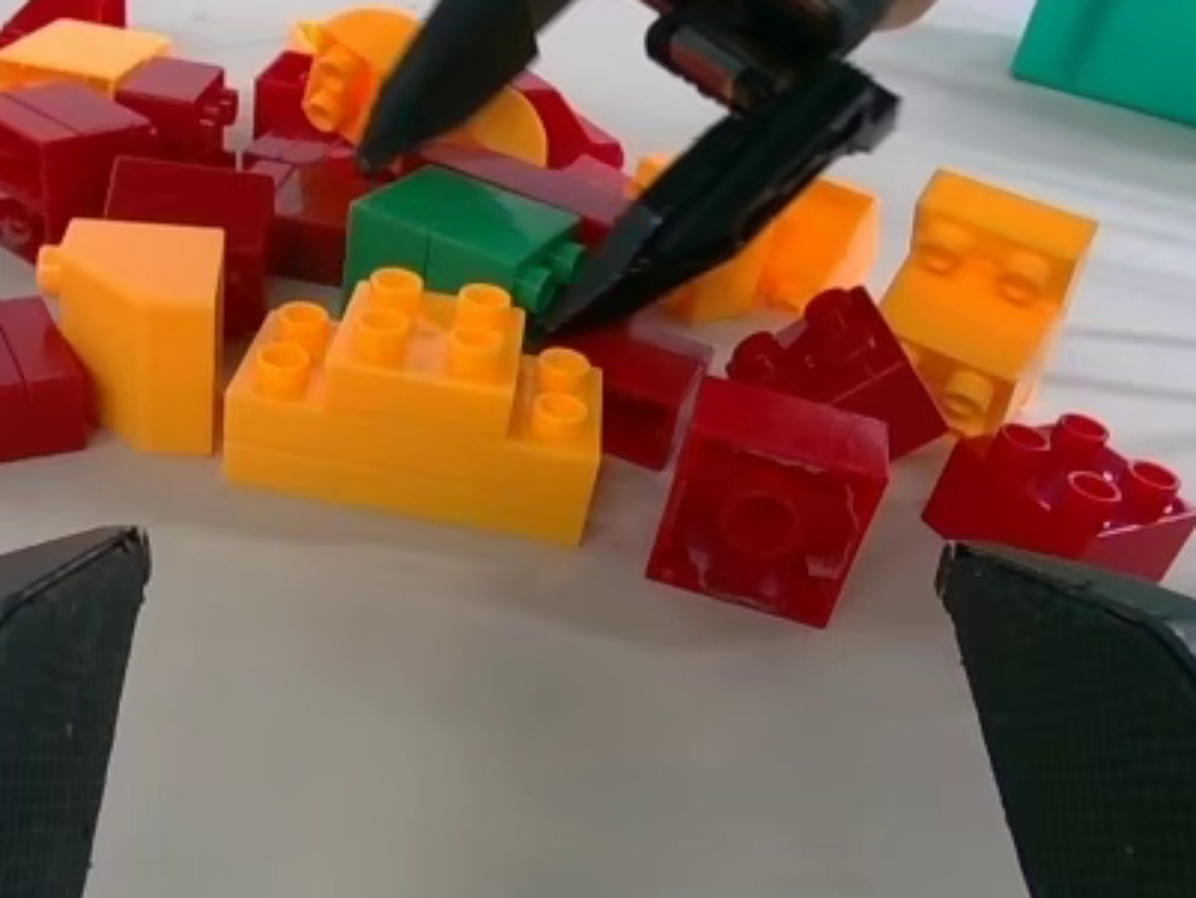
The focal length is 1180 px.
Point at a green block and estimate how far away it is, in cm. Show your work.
Pixel: (457, 240)
Edges: (347, 223), (584, 250)
Size in the image = sqrt((584 - 347)^2 + (250 - 223)^2) = 239 px
True size ≈ 4.7 cm
Depth = focal length * true size / size in the image = 1180 * 4.7 / 239 = 23.2 cm
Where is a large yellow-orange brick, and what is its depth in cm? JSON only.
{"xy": [416, 401], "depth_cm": 19.5}
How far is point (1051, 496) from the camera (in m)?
0.206
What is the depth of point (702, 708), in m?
0.178
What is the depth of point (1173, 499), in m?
0.211
